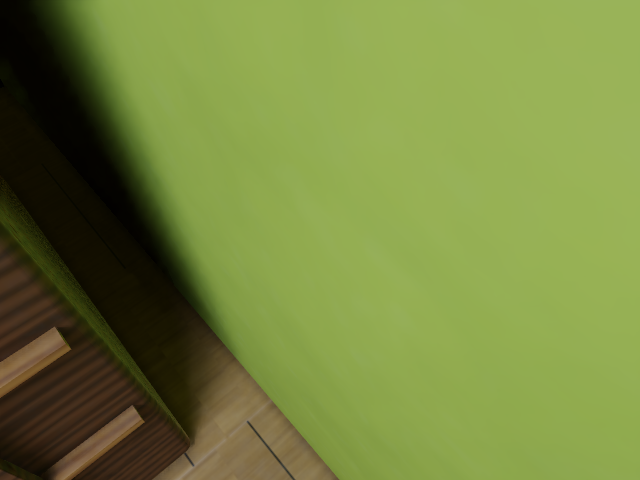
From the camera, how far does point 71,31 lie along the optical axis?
1045mm

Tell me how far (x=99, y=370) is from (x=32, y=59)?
106.6 cm

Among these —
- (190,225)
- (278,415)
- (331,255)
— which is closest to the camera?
(331,255)

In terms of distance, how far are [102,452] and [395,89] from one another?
1.31m

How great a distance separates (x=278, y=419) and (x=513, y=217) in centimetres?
167.4

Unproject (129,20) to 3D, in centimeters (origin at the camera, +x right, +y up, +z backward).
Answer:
(-26.9, 31.0, -74.0)

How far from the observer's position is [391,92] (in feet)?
1.26

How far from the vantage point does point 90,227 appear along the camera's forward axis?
2.46 meters

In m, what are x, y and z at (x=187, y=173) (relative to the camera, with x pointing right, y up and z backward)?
(-0.248, 0.124, -0.980)

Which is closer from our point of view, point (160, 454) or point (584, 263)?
point (584, 263)

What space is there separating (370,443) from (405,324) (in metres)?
0.58

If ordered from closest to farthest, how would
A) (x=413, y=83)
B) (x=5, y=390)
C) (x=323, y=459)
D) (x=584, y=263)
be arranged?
(x=584, y=263), (x=413, y=83), (x=5, y=390), (x=323, y=459)

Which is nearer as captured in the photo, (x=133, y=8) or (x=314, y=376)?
(x=133, y=8)

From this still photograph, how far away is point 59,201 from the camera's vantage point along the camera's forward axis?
256.4cm

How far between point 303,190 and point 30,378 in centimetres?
81.2

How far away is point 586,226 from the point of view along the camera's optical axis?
316mm

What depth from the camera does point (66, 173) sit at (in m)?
2.68

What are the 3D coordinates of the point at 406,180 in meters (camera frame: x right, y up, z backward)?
(0.072, 0.049, -0.435)

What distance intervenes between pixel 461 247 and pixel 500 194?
8.1cm

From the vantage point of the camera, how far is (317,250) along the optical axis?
687 mm

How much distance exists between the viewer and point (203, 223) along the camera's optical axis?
1.12 m

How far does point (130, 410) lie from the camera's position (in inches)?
54.51

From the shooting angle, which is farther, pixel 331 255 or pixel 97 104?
pixel 97 104
